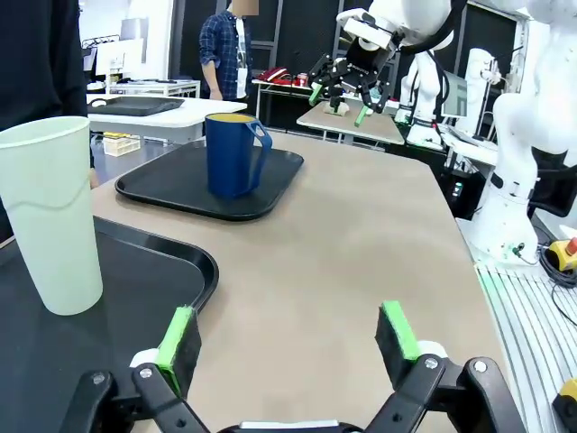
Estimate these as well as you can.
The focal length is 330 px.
1. So how far away from us is the blue mug at (233, 152) in this picture? In centimeters, please.
45.6 cm
2. Can you tell how far the tall pale mint-green tumbler at (52, 213) is from the camera? In centimeters, please.
19.5 cm
3. farther from camera: the spot at (91, 406) than the spot at (374, 230)? Answer yes or no.
no
4. what is distance between the tall pale mint-green tumbler at (52, 213) and the blue mug at (233, 152)
In centimeters, please.
29.2 cm
5. Checking: how far is the spot at (366, 359) from the spot at (152, 69)? In centimeters, please.
566.3 cm
6. Has the spot at (366, 359) got more than 20 cm of space between it and the camera? Answer yes or no.
yes
